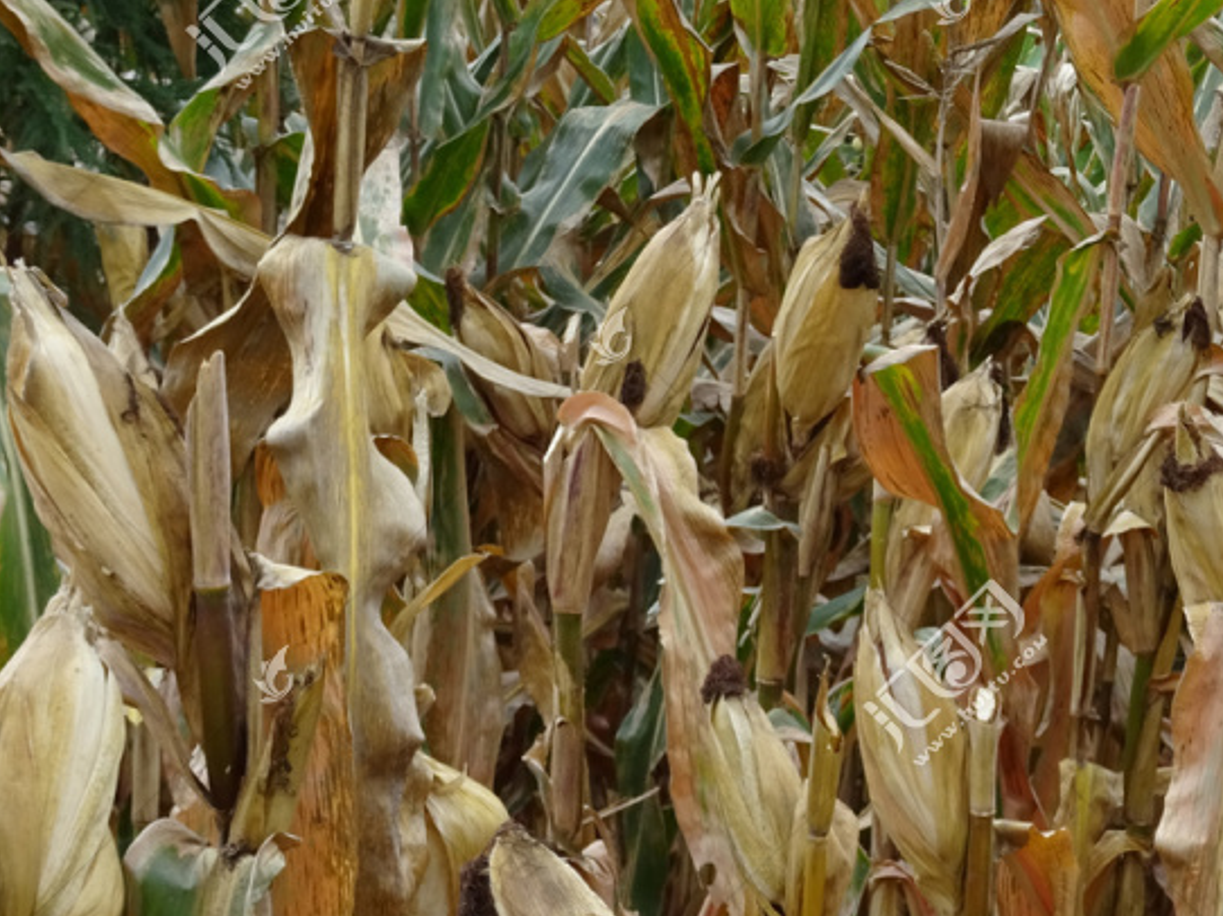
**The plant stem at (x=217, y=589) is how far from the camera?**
Around 1201 millimetres

